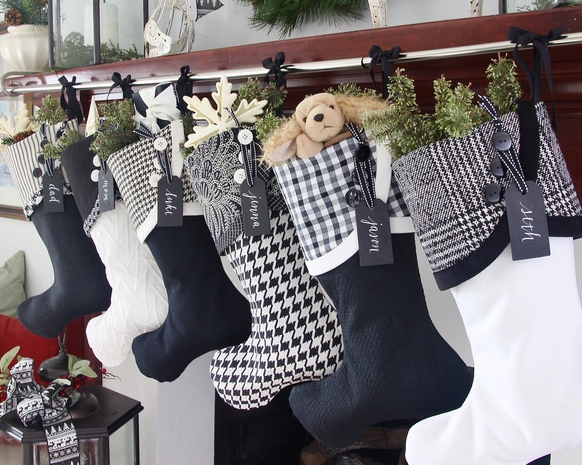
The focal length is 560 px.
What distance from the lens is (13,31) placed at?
1.67m

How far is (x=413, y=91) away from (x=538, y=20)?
17 centimetres

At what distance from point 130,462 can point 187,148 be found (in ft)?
3.83

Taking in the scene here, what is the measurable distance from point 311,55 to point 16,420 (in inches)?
49.7

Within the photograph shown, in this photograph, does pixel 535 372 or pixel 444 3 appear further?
pixel 444 3

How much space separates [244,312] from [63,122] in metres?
0.61

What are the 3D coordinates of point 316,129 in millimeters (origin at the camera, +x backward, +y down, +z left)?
(-733, -135, -34)

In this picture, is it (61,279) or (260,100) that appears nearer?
(260,100)

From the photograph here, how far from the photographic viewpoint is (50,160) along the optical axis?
124cm

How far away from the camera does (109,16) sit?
54.6 inches

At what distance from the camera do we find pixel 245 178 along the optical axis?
2.84 feet

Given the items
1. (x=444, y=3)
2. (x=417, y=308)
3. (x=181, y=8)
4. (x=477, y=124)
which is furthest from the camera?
(x=181, y=8)

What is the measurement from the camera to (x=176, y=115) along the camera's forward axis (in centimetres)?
102

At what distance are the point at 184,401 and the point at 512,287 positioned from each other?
946 mm

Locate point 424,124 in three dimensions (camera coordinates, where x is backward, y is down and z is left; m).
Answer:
(-0.68, -0.13, -0.16)

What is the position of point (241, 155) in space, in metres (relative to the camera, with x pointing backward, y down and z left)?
(-0.86, -0.12, 0.08)

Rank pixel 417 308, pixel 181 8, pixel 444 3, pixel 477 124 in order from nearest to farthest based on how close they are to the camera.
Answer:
pixel 477 124 → pixel 417 308 → pixel 444 3 → pixel 181 8

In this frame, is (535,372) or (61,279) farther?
(61,279)

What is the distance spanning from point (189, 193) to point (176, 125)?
0.12 metres

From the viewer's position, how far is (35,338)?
6.89ft

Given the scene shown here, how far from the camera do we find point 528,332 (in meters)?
0.67

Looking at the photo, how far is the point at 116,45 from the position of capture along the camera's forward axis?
55.1 inches

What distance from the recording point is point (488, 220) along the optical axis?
65cm
